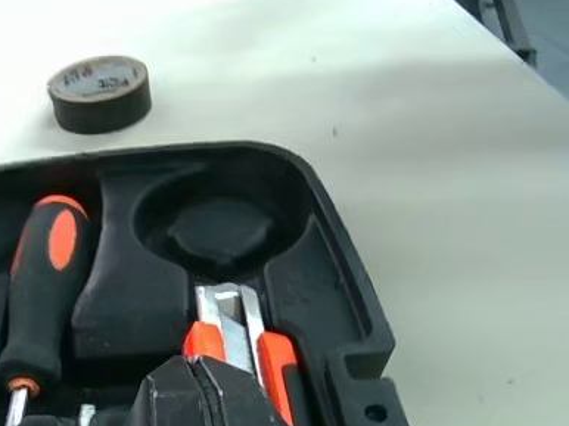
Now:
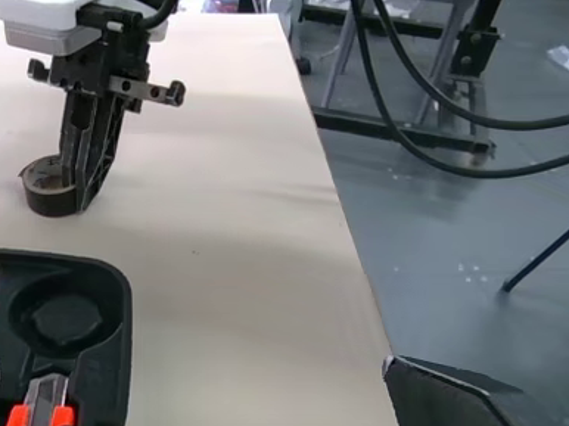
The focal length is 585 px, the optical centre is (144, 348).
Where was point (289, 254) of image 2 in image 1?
[478, 116]
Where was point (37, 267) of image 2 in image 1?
[156, 169]
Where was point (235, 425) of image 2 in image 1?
[520, 341]
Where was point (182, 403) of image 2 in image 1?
[423, 322]
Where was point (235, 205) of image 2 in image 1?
[374, 76]
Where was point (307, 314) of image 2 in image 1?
[545, 181]
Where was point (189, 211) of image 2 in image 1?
[318, 92]
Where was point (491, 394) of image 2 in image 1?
on the gripper
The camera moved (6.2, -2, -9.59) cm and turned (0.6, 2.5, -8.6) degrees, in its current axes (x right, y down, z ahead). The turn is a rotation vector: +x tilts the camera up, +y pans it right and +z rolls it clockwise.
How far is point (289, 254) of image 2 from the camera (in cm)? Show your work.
Match in image 1: (478, 116)
Lens distortion: too large to triangulate
Estimated depth ≈ 35.9 cm
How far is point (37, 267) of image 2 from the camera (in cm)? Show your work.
Match in image 1: (156, 169)
Lens distortion: small
Corrected for the turn = (156, 169) rotated by (-0.6, -2.5, 8.6) degrees = (157, 178)
Shift in x = 157 - 37 = 120 px
Pixels from centre = 157 - 144 = 13 px
Depth = (focal length * move right - pixels from centre * move ahead) / shift = (585 * 6.2 - 13 * (-9.59)) / 120 = (3627 - (-124.67)) / 120 = 3751.67 / 120 = 31.3 cm
